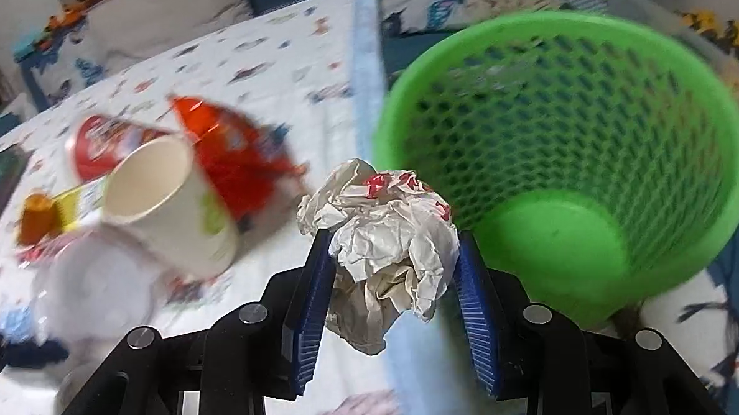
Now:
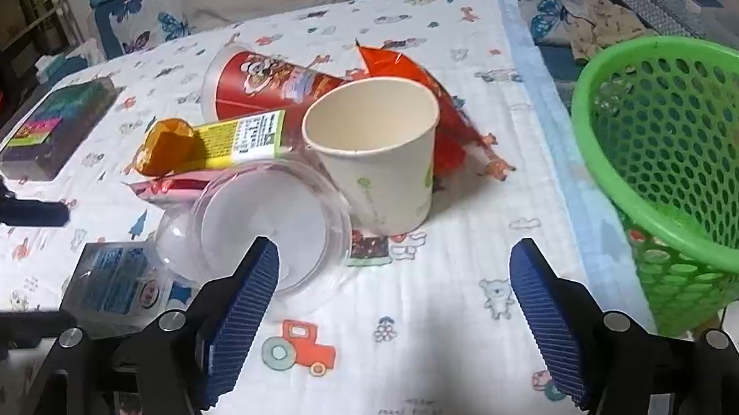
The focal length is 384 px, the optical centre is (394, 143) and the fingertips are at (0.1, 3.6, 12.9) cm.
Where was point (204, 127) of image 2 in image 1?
[62, 195]
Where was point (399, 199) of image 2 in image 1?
[185, 251]
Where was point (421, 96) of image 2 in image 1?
[177, 156]
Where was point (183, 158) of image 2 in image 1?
[48, 227]
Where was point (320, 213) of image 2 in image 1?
[136, 268]
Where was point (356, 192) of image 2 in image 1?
[156, 247]
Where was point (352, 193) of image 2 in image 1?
[155, 248]
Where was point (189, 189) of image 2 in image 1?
[49, 256]
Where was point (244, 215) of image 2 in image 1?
[79, 277]
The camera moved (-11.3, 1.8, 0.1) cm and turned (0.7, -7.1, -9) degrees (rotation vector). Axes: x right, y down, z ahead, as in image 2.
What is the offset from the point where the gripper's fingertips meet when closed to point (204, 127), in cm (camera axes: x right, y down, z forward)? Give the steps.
Same point in image 1: (62, 195)
Lens distortion: too large to triangulate
Depth by eye ~ 26.8 cm
Right of the camera ~ -14.5 cm
Down from the camera ~ -1.3 cm
Offset = (right, down, depth) - fingertips = (-14.5, -1.3, 26.8) - (0.1, 3.6, 12.9) = (-14.6, -4.9, 13.9) cm
Between the fingers? no
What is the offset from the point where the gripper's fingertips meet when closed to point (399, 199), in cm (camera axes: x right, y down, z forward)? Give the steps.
Same point in image 1: (185, 251)
Lens distortion: too large to triangulate
Depth by eye ~ 21.8 cm
Right of the camera = (x - centre x) * depth / focal length = (399 - 394) * 21.8 / 384 = 0.3 cm
Down from the camera = (y - centre y) * depth / focal length = (199 - 143) * 21.8 / 384 = 3.2 cm
Offset = (right, down, depth) - fingertips = (0.3, 3.2, 21.8) - (0.1, 3.6, 12.9) = (0.2, -0.4, 8.9) cm
Between the fingers? no
